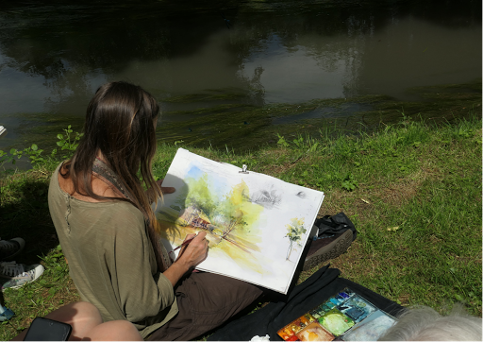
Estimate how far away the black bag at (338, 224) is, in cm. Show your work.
Edges: (314, 224), (356, 229)
True size ≈ 28.6 cm
Size in pixels = √((356 - 314)² + (229 - 224)²) = 42 px
Focal length ≈ 390 px
Depth = focal length × true size / size in pixels = 390 × 28.6 / 42 = 265.6 cm
